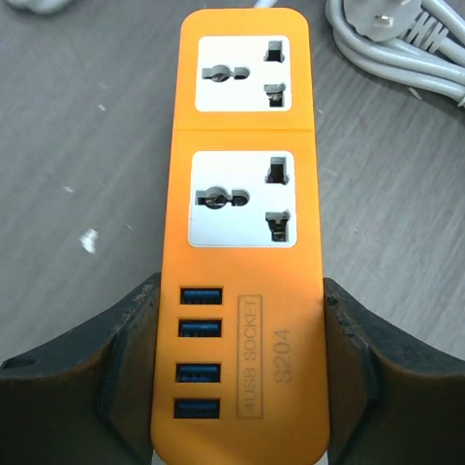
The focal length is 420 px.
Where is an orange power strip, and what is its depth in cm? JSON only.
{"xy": [239, 385], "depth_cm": 11.2}
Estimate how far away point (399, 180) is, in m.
0.21
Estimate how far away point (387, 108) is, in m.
0.22
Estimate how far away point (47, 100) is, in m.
0.21
